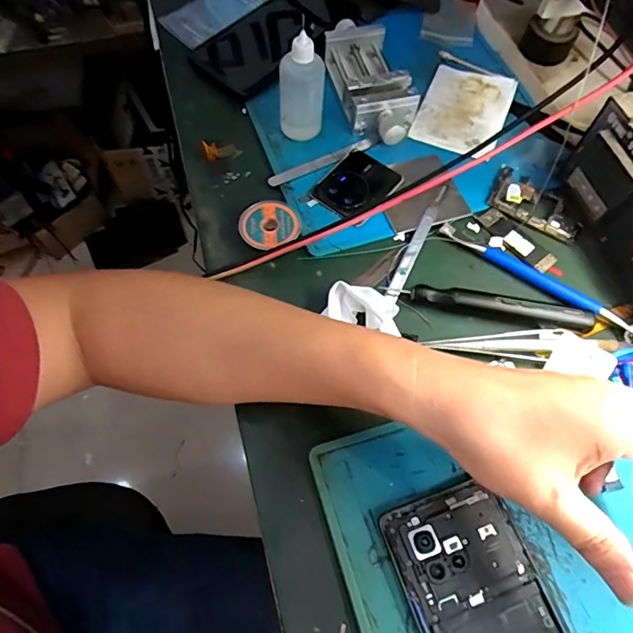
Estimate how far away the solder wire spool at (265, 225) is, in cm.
36.2
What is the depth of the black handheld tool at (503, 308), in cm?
33.7
